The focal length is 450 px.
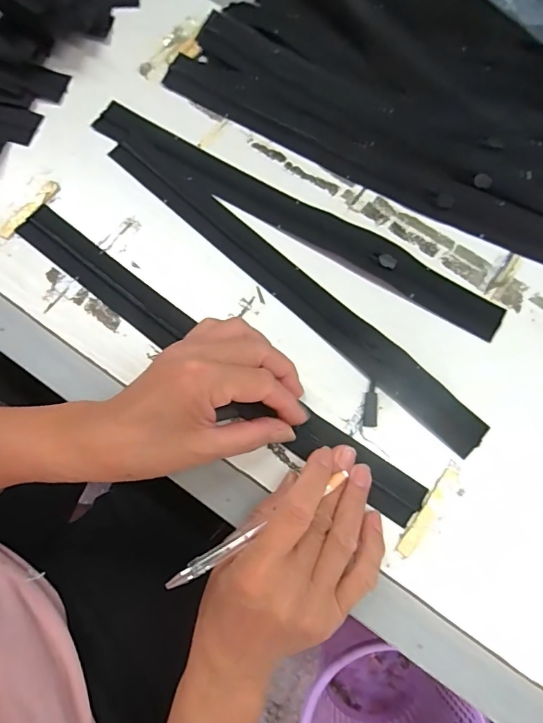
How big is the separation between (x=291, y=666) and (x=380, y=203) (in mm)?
955

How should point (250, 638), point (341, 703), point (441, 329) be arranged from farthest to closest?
point (341, 703), point (441, 329), point (250, 638)

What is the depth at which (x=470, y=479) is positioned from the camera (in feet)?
0.998

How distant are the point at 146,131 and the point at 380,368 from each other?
0.266 metres

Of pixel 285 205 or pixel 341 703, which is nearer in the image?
pixel 285 205

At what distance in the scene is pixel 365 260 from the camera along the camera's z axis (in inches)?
13.23

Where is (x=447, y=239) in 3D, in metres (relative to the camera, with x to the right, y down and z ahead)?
(0.137, -0.096, 0.349)

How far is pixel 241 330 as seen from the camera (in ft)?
0.951

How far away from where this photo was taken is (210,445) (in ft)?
0.885

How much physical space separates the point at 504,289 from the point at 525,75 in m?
0.171

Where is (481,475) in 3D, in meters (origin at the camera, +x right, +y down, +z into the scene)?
(0.143, 0.078, 0.305)

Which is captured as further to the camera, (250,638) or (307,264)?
(307,264)

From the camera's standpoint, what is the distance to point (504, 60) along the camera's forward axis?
14.02 inches

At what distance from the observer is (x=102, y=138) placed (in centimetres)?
36.3

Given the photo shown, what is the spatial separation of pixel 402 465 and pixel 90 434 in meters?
0.202

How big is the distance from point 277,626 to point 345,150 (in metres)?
0.340

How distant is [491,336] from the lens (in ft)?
1.081

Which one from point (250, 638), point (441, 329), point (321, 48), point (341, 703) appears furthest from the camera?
point (341, 703)

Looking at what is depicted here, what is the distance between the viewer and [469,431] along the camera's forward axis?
12.29 inches

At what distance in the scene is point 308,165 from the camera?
363 millimetres

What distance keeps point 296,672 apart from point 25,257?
963 mm

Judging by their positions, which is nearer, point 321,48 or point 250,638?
point 250,638

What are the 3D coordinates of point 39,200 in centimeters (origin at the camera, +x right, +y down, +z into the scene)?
(-17.9, -12.4, 34.7)
